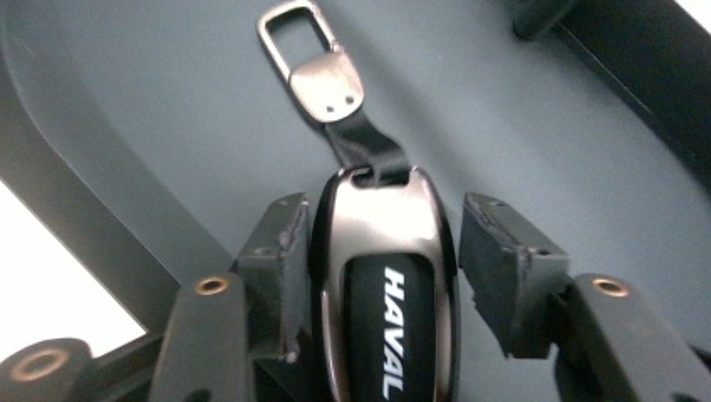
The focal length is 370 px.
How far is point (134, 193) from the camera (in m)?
0.115
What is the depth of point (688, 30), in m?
0.099
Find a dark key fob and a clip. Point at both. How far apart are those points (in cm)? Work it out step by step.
Dark key fob: at (383, 265), depth ≈ 8.4 cm
Clip: at (324, 79), depth ≈ 11.6 cm
Offset in the image plane ≈ 5.6 cm
Depth offset = 11.6 - 8.4 = 3.2 cm
Straight-line distance = √(offset in the image plane² + depth offset²) = √(5.6² + 3.2²) = 6.4 cm
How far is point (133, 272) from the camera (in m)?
0.113
